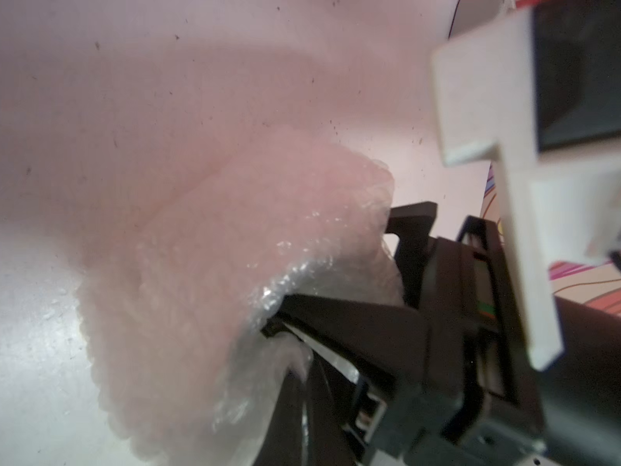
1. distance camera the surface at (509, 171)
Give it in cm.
7.0 cm
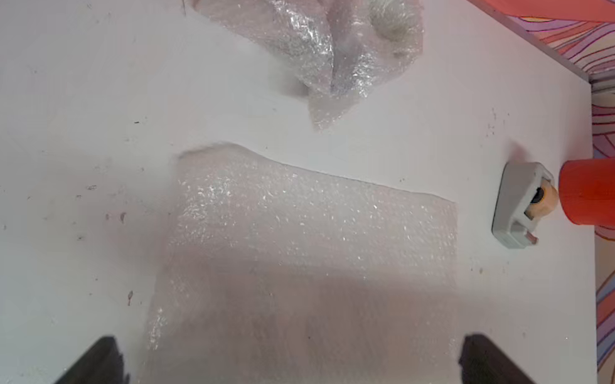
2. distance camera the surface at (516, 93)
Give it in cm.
69.2 cm
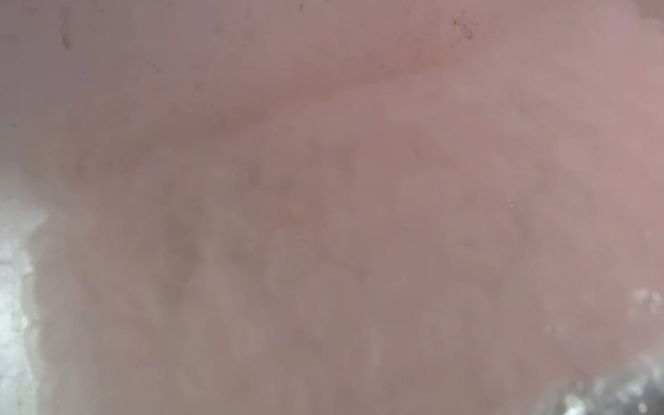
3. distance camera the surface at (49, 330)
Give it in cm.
13.6 cm
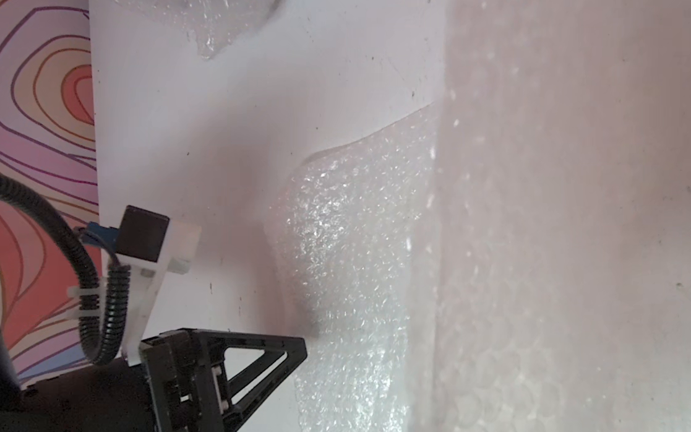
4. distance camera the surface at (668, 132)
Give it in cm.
16.7 cm
